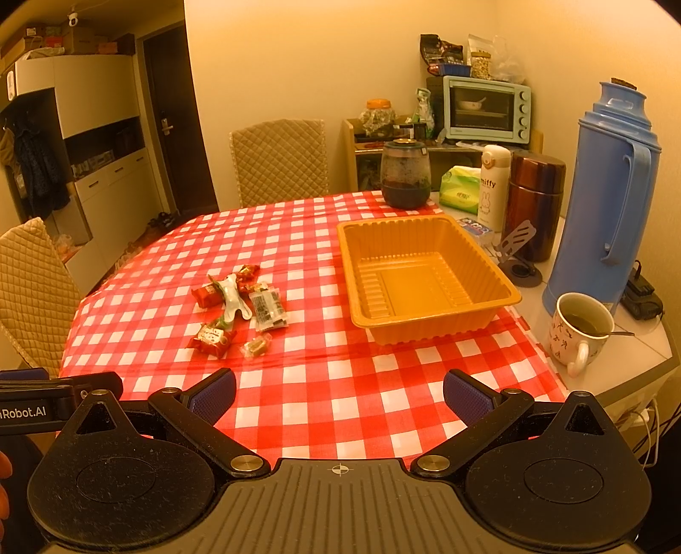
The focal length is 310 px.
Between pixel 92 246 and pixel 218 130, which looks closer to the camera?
pixel 218 130

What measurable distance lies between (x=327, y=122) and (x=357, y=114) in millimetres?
155

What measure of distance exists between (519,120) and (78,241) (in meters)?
2.956

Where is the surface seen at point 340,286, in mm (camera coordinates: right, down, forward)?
(2, -13, 512)

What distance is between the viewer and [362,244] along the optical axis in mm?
563

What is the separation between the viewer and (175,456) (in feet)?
0.177

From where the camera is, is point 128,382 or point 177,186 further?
point 177,186

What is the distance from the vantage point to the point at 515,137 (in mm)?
1186

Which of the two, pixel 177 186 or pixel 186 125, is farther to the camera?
pixel 177 186

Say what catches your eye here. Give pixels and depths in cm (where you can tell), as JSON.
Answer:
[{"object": "white bottle", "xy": [494, 192], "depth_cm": 58.1}, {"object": "spoon", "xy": [621, 333]}, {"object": "brown flask", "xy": [536, 205], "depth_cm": 47.0}, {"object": "blue thermos", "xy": [609, 200]}, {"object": "empty orange tray", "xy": [430, 330], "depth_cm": 37.8}, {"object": "dark glass jar", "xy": [404, 175]}]

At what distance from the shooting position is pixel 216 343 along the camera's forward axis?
15.59 inches

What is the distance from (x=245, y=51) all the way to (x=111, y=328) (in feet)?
4.748

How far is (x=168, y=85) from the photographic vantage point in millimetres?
2398

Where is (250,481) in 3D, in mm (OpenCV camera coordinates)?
(-17, 36, 52)

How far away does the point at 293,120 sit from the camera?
124.5 cm

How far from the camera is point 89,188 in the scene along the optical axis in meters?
1.818

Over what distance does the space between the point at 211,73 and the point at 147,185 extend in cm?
195.2

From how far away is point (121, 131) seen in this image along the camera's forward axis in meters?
2.258
